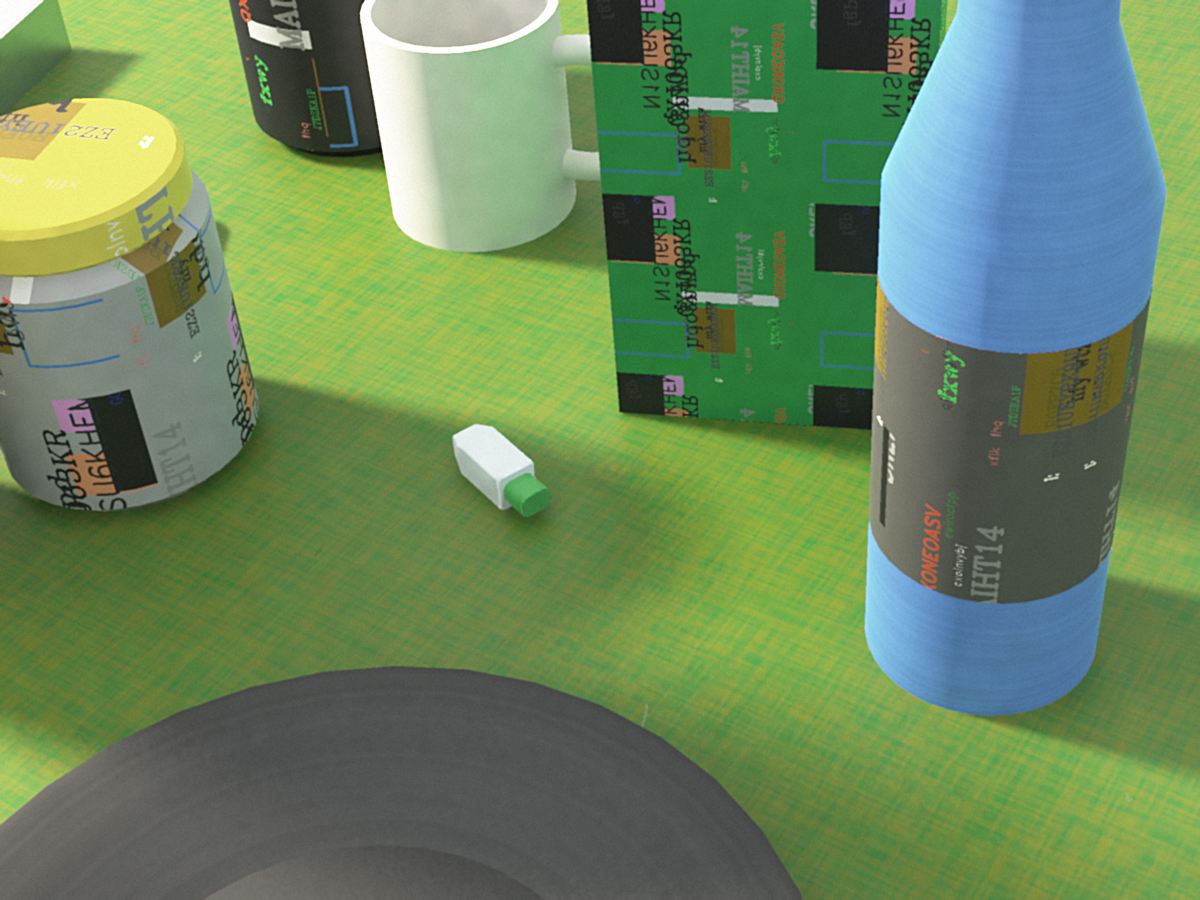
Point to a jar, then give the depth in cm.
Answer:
(113, 311), 49.4 cm

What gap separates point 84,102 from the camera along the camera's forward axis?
20.77 inches

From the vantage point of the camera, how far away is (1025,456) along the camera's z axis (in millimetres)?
405

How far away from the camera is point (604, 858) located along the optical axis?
1.389 ft

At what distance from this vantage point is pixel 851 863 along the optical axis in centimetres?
42.9

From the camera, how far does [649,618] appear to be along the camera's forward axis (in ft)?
1.623

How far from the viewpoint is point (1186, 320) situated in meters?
0.578

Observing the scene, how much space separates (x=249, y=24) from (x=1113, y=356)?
0.381 m

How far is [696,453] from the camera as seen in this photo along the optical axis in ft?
1.789

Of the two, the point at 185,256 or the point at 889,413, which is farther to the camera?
the point at 185,256

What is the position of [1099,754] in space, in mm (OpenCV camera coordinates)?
(123, 75, 449)

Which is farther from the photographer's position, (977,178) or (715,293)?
(715,293)

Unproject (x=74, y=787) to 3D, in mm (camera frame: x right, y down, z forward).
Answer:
(-127, 81, 441)

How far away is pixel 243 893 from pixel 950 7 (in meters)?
0.482

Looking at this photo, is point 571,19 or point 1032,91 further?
point 571,19

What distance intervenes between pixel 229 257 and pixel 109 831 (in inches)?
10.29

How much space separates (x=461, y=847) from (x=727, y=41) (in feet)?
0.701

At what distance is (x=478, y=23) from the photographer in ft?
2.123
